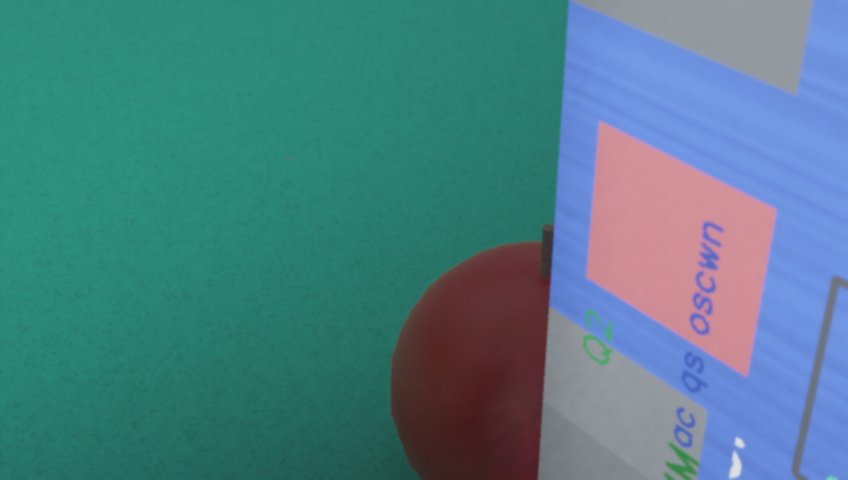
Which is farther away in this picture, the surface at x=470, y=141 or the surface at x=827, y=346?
surface at x=470, y=141
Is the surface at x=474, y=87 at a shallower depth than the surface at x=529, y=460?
No.
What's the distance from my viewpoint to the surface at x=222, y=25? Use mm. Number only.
475
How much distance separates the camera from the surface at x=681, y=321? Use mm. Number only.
145
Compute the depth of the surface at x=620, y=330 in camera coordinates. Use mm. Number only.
155
